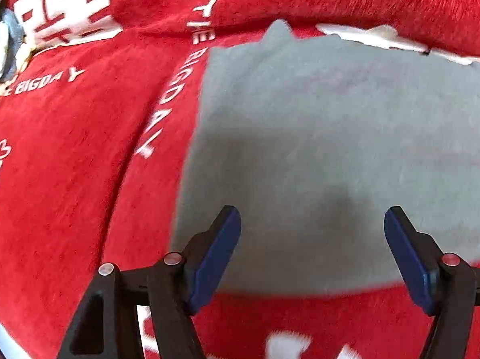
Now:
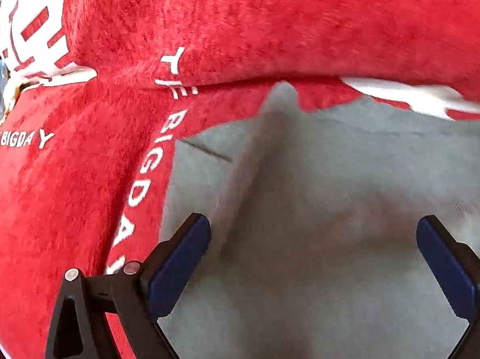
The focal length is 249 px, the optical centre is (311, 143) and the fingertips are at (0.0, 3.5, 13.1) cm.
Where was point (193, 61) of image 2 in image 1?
[224, 7]
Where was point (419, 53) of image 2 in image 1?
out of view
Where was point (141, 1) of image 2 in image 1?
out of view
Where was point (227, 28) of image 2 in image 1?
out of view
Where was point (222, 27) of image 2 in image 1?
out of view
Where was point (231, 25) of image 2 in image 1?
out of view
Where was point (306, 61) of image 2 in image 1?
[296, 6]
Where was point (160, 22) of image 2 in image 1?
out of view
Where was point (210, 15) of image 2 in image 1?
out of view
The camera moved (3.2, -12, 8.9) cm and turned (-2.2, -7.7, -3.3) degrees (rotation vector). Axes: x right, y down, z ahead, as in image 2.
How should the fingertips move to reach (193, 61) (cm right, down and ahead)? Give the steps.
In image 1: (224, 7)
Lens distortion: too large to triangulate
Depth ≈ 18.3 cm
Right of the camera ≈ -9.8 cm
Down from the camera ≈ -6.8 cm
From the fingertips = (right, down, depth) − fingertips = (-9.8, -6.8, 18.3) − (0.0, 3.5, 13.1) = (-9.8, -10.3, 5.2) cm
Would closing now pinch that exact spot? no
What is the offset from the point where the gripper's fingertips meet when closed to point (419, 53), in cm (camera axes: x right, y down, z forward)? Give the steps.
In image 1: out of view, so can't triangulate
Depth ≈ 15.9 cm
Right of the camera ≈ 7.8 cm
Down from the camera ≈ -6.5 cm
From the fingertips = (right, down, depth) − fingertips = (7.8, -6.5, 15.9) − (0.0, 3.5, 13.1) = (7.8, -10.0, 2.8) cm
Would closing now pinch that exact spot? no
